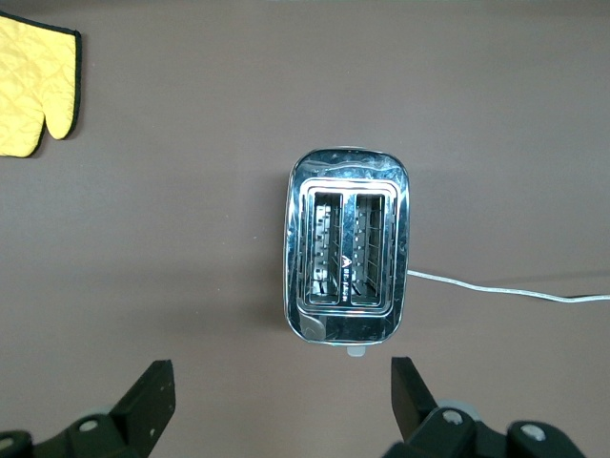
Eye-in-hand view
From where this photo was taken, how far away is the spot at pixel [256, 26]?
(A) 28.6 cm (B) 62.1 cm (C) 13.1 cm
B

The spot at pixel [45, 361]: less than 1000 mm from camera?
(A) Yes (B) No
A

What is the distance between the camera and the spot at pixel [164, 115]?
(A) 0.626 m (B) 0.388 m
A

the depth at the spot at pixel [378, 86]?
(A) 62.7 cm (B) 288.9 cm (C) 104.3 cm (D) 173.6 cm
A

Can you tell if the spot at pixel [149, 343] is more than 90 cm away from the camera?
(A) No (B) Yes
A

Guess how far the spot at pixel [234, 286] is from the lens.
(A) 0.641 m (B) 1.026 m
A

